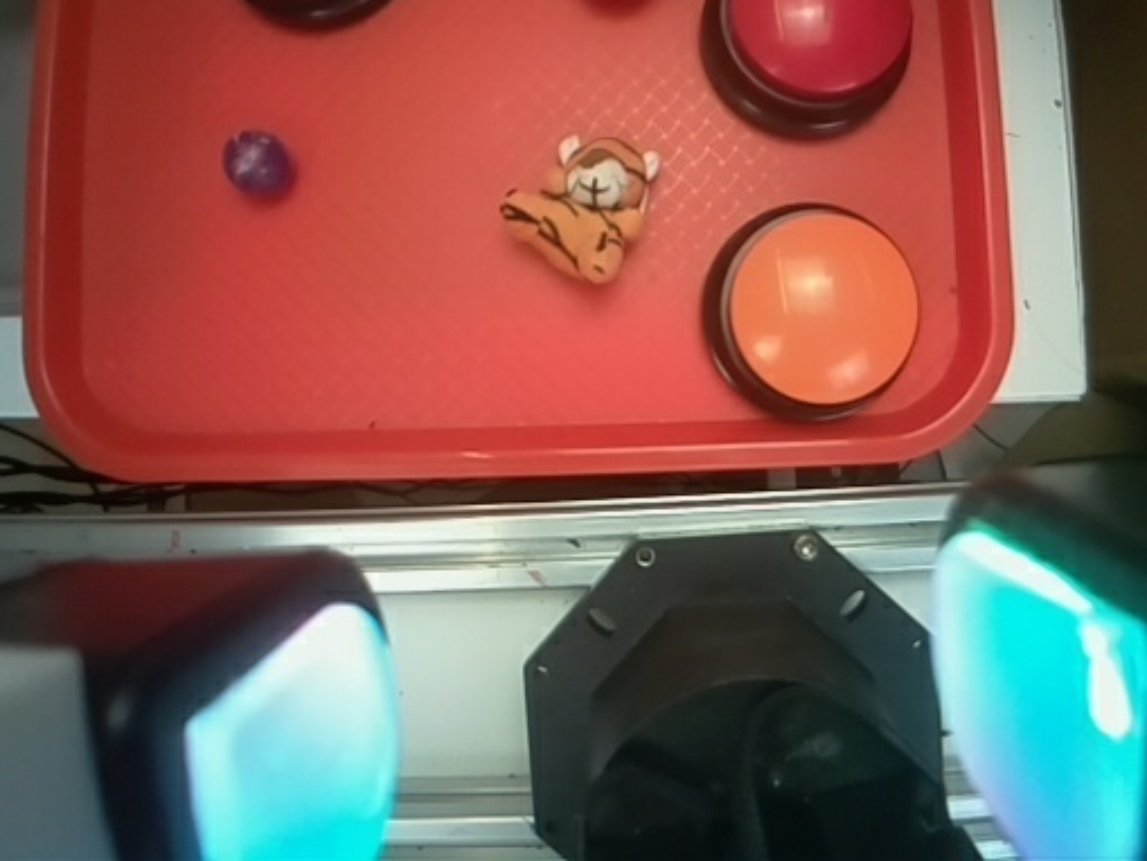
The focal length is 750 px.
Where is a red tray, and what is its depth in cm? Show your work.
Pixel: (431, 388)
Opposite edges: (32, 130), (1001, 130)
Size in pixels = 1001 − 32 = 969 px
Physical size ≈ 40.4 cm
Distance from the camera = focal length × physical size ÷ size in pixels = 750 × 40.4 ÷ 969 = 31.3 cm
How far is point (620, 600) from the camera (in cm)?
26.9
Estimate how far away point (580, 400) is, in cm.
30.1
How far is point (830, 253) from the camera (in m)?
0.28
